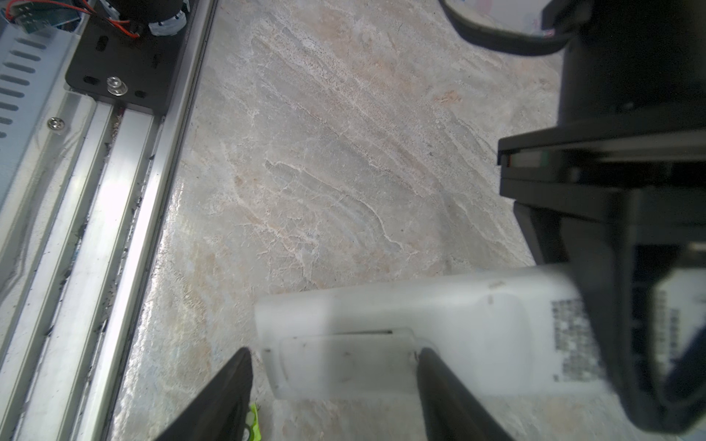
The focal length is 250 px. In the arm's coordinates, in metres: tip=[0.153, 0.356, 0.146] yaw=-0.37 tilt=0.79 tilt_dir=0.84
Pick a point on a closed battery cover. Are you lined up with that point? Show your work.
Closed battery cover: pixel (344, 363)
Going straight down, the gripper lands at: (321, 354)
Offset right in the picture ≈ 0.009 m
Offset up in the picture ≈ -0.003 m
Picture right, in the arm's axes = (cos(yaw), sin(yaw)) = (cos(-0.37), sin(-0.37)) = (0.932, -0.362)
Picture up, in the arm's axes = (-sin(yaw), cos(yaw)) = (0.362, 0.932)
Move = offset right × picture right + offset up × picture up = 0.009 × (0.932, -0.362) + (-0.003) × (0.362, 0.932) = (0.007, -0.006) m
Goal = tip + move = (0.153, 0.356) + (0.007, -0.006) = (0.160, 0.350) m
Length of the move = √(0.007² + (-0.006)²) = 0.009 m
Lined up (within 0.02 m)? 0.009 < 0.02, so yes
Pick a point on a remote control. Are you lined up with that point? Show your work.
Remote control: pixel (420, 317)
Going straight down, the gripper lands at: (321, 354)
Offset right in the picture ≈ 0.034 m
Offset up in the picture ≈ 0.015 m
Picture right, in the arm's axes = (cos(yaw), sin(yaw)) = (cos(-0.37), sin(-0.37)) = (0.932, -0.362)
Picture up, in the arm's axes = (-sin(yaw), cos(yaw)) = (0.362, 0.932)
Move = offset right × picture right + offset up × picture up = 0.034 × (0.932, -0.362) + 0.015 × (0.362, 0.932) = (0.037, 0.002) m
Goal = tip + move = (0.153, 0.356) + (0.037, 0.002) = (0.190, 0.358) m
Length of the move = √(0.037² + 0.002²) = 0.037 m
Lined up (within 0.02 m)? 0.037 ≥ 0.02, so no
